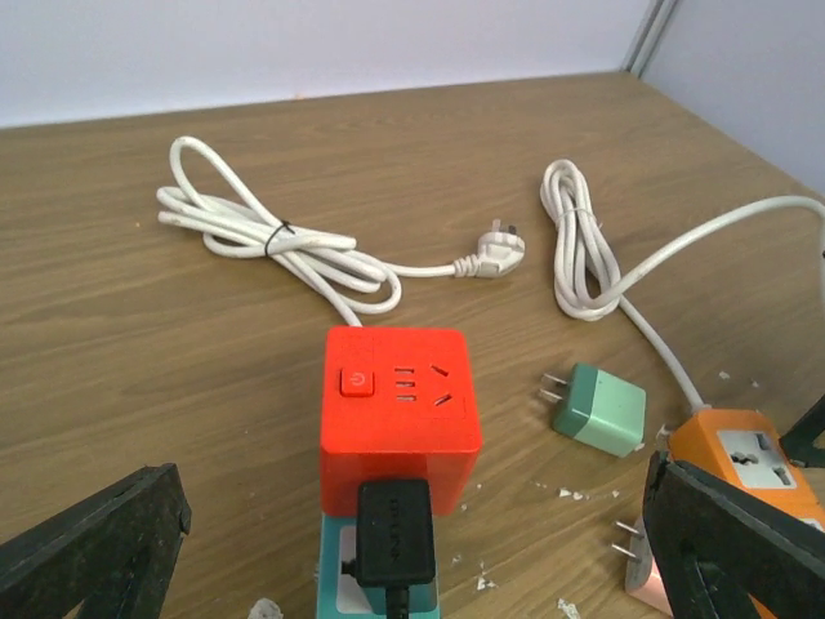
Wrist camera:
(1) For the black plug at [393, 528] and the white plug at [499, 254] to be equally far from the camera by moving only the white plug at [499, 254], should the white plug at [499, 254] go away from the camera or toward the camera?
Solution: Toward the camera
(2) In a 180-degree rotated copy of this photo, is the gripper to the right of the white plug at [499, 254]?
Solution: Yes
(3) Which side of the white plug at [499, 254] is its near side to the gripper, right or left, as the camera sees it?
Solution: Left
